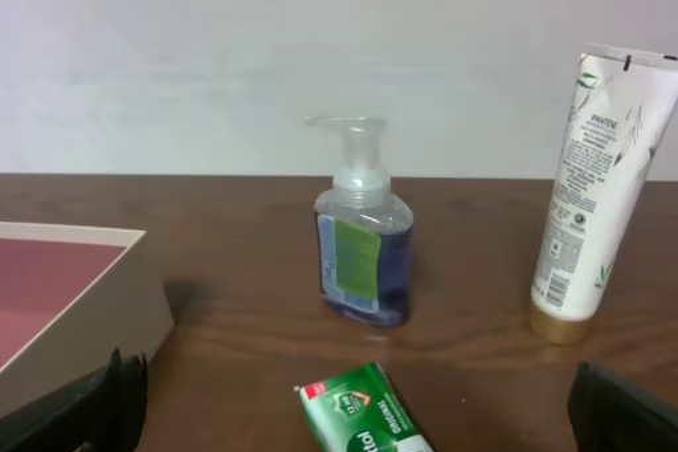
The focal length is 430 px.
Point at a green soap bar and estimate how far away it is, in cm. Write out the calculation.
Location: (371, 427)
Edges: (325, 451), (409, 415)
Size in pixels = √((409 - 325)² + (451 - 415)²) = 91 px
True size ≈ 5.1 cm
Distance from the camera = focal length × true size / size in pixels = 430 × 5.1 / 91 = 24.1 cm
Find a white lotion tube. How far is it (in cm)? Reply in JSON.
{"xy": [595, 186], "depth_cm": 26.8}
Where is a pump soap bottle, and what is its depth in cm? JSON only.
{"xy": [360, 239], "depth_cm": 30.9}
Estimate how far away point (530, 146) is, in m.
0.578
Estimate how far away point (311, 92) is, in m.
0.559
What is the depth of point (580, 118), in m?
0.275
